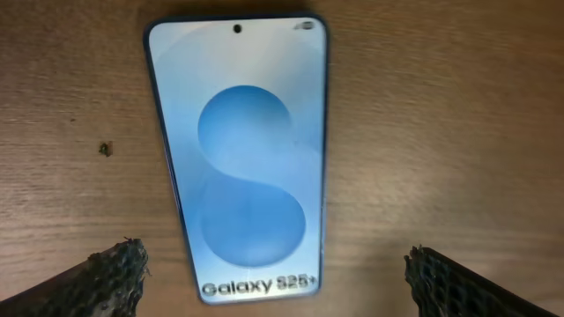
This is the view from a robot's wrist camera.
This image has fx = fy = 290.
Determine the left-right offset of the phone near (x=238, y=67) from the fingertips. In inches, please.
Left 0.7 in

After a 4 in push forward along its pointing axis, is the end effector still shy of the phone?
No

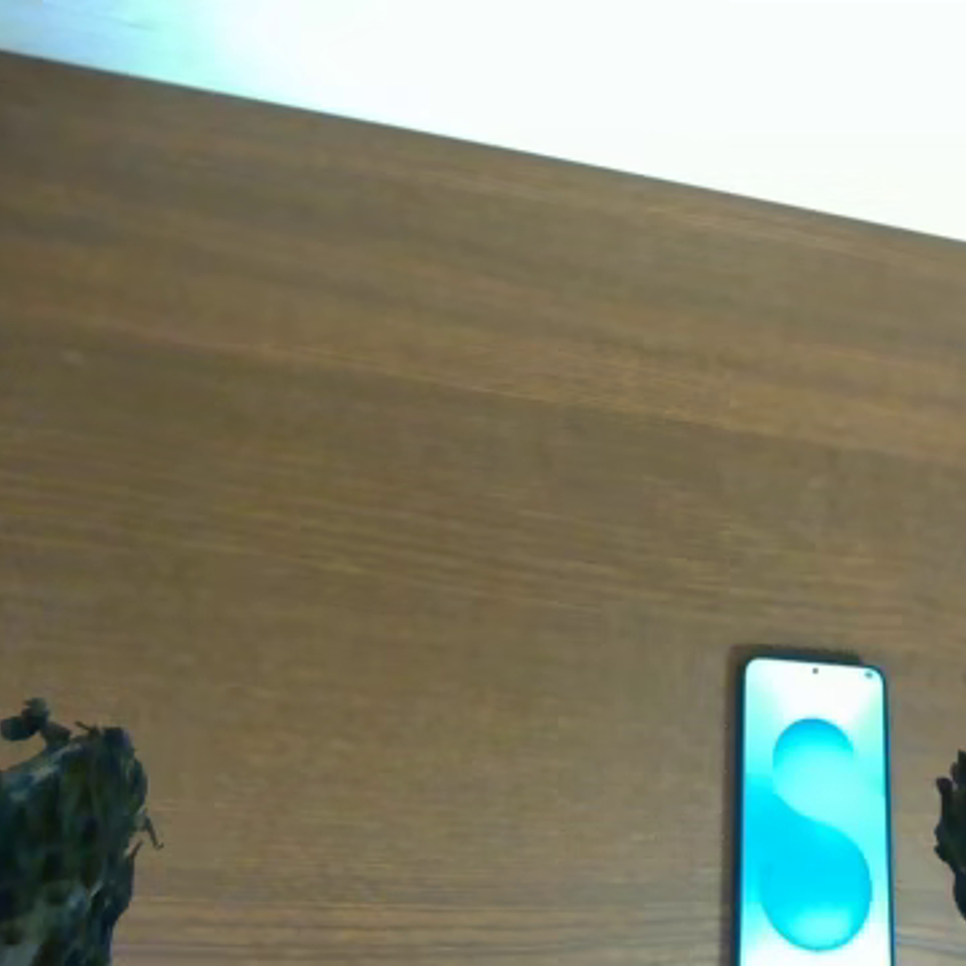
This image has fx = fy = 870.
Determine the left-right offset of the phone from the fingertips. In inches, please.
Right 4.7 in

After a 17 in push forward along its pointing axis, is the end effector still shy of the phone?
No

